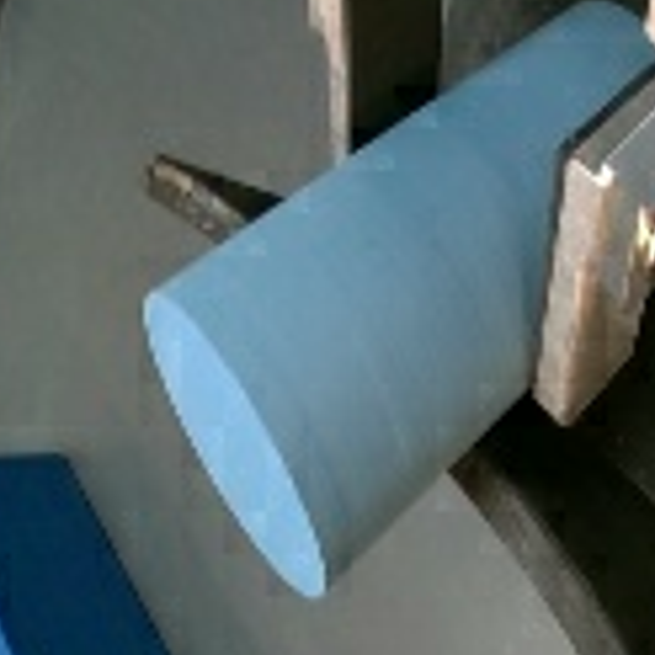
| the point at <449, 151> depth (from camera) | 14.5 cm |
| measured distance the point at <220, 636> to the point at <77, 141> | 15.0 cm |
| camera depth of the point at <162, 135> | 29.2 cm |
| the point at <631, 620> camera depth | 11.6 cm |
